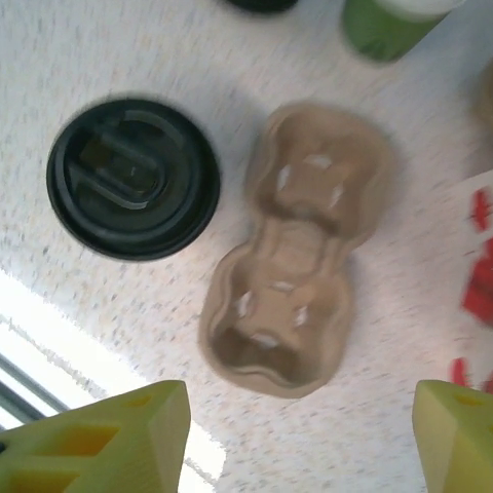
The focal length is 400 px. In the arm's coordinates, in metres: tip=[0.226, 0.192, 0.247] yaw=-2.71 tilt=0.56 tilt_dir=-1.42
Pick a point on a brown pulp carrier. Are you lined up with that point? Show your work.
Brown pulp carrier: pixel (283, 252)
Where the gripper would land: (249, 315)
Offset right in the picture ≈ 0.022 m
Offset up in the picture ≈ 0.048 m
Picture right, in the arm's axes = (cos(yaw), sin(yaw)) = (cos(-2.71), sin(-2.71)) = (-0.908, -0.418)
Picture up, in the arm's axes = (-sin(yaw), cos(yaw)) = (0.418, -0.908)
Move = offset right * picture right + offset up * picture up = 0.022 * (-0.908, -0.418) + 0.048 * (0.418, -0.908) = (0.000, -0.053) m
Goal = tip + move = (0.226, 0.192) + (0.000, -0.053) = (0.226, 0.139) m
Distance to move = sqrt(0.000^2 + (-0.053)^2) = 0.053 m
Lined up (within 0.02 m)? 0.053 >= 0.02, so no
